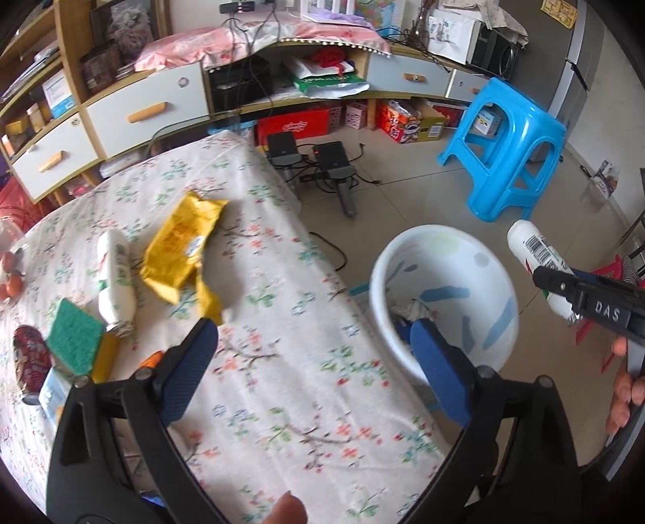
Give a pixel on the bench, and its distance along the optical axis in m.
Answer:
(282, 403), 0.160 m

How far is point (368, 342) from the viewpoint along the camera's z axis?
19.1cm

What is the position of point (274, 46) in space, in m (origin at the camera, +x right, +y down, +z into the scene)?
(-0.111, -0.600, 0.524)

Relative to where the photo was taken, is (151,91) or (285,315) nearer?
(285,315)

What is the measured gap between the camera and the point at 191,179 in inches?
11.39

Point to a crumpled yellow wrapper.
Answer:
(182, 246)

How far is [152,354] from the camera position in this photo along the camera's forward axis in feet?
0.560

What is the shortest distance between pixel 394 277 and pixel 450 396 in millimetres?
287

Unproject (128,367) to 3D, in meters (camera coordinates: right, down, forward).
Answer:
(-0.166, 0.103, 0.160)

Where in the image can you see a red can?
(30, 363)

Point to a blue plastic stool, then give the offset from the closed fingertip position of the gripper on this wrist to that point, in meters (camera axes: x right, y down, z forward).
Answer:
(504, 149), offset (0.621, -0.371, 0.442)

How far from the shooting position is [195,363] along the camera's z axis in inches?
3.27

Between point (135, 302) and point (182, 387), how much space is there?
0.165 m

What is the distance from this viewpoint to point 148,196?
0.273 metres

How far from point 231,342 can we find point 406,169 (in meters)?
0.878

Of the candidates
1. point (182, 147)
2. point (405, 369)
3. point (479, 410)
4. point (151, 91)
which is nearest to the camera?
point (479, 410)

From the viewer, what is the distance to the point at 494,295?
9.97 inches

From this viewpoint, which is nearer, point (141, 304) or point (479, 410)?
point (479, 410)

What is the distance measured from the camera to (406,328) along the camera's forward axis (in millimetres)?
330

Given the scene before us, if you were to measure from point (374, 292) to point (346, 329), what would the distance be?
0.050 metres

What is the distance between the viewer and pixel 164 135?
1.996ft
